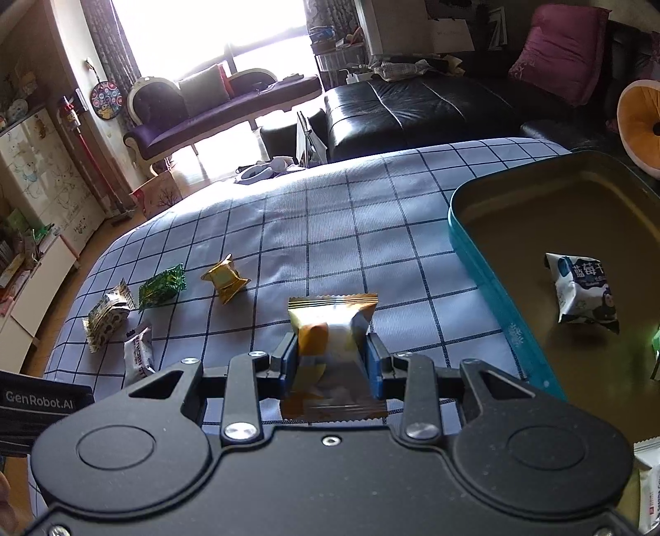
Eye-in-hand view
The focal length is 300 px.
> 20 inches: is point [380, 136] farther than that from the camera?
yes
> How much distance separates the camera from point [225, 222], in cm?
29.5 centimeters
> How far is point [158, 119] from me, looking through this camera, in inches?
83.2 inches
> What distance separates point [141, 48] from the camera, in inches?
70.2 inches
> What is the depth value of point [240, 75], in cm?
213.6 centimeters
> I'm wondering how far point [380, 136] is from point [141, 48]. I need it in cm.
250.5 centimeters
